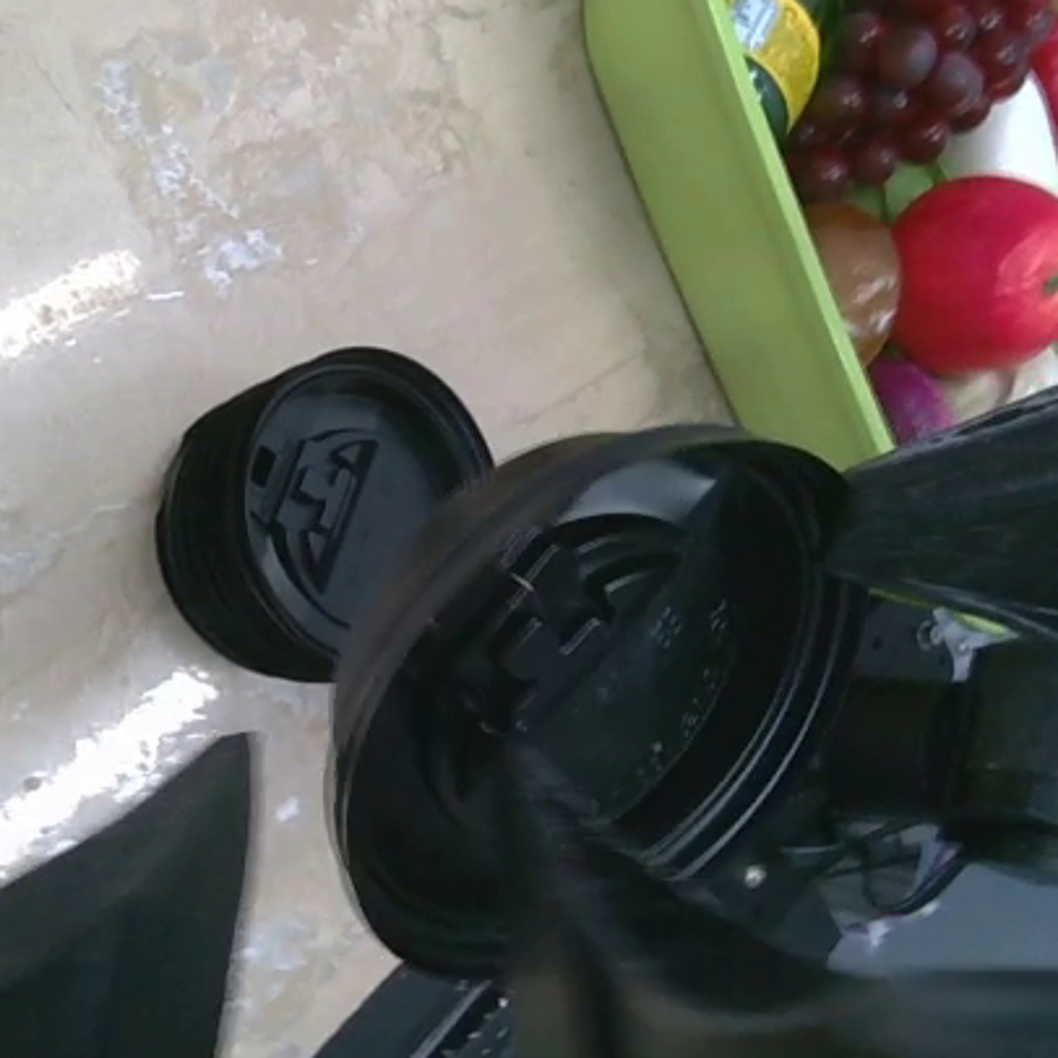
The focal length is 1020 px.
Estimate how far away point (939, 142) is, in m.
0.402
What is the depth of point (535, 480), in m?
0.131
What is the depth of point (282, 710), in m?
0.330
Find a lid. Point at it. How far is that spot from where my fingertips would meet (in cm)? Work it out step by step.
Where the fingertips would meet: pixel (372, 760), depth ≈ 14.8 cm
Lid: pixel (303, 480), depth ≈ 27.4 cm
Ahead = object depth - fingertip depth = 27.4 - 14.8 = 12.6 cm
Right of the fingertips ≈ -2.5 cm
Down from the fingertips ≈ -5.4 cm
Total distance = √(ahead² + right² + down²) = √(12.6² + (-2.5)² + (-5.4)²) = 13.9 cm
